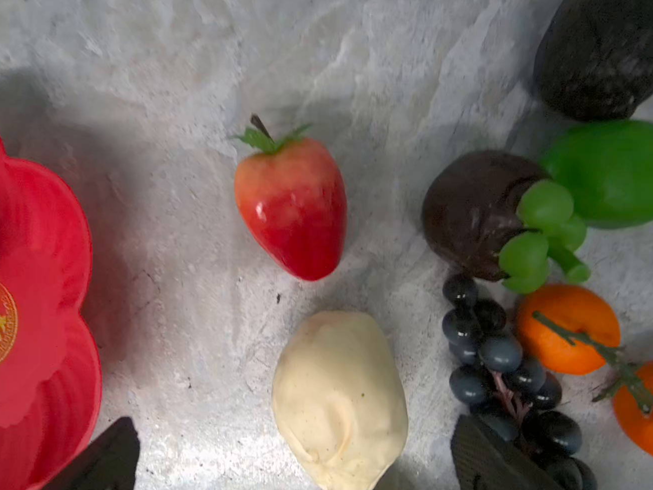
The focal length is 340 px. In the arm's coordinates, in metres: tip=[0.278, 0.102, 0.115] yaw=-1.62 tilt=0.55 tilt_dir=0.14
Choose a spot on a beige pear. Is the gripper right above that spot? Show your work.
Beige pear: pixel (339, 403)
Going straight down, the gripper lands at: (305, 373)
Offset right in the picture ≈ 0.015 m
Offset up in the picture ≈ -0.009 m
Picture right, in the arm's axes = (cos(yaw), sin(yaw)) = (cos(-1.62), sin(-1.62)) = (-0.049, -0.999)
Picture up, in the arm's axes = (-sin(yaw), cos(yaw)) = (0.999, -0.049)
Move = offset right * picture right + offset up * picture up = 0.015 * (-0.049, -0.999) + (-0.009) * (0.999, -0.049) = (-0.010, -0.015) m
Goal = tip + move = (0.278, 0.102) + (-0.010, -0.015) = (0.268, 0.087) m
Length of the move = sqrt((-0.010)^2 + (-0.015)^2) = 0.018 m
Lined up (within 0.02 m)? 0.018 < 0.02, so yes
